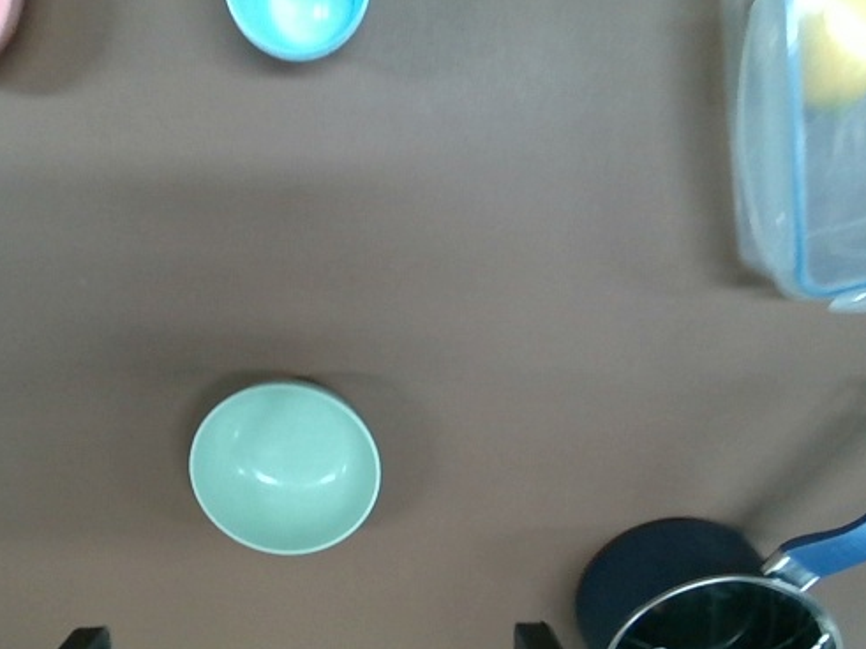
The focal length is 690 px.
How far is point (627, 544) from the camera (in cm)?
54.6
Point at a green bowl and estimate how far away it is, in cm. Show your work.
Pixel: (283, 464)
Edge pixels: (220, 403), (350, 533)
Span in the image = sqrt((350 - 220)**2 + (533 - 403)**2) = 184 px
Physical span ~ 13.6 cm
Depth = focal length * physical span / span in the image = 690 * 13.6 / 184 = 51.0 cm
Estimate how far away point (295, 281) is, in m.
0.49
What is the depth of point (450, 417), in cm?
52.2
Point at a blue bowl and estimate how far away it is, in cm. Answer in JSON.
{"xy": [295, 6], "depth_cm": 41.6}
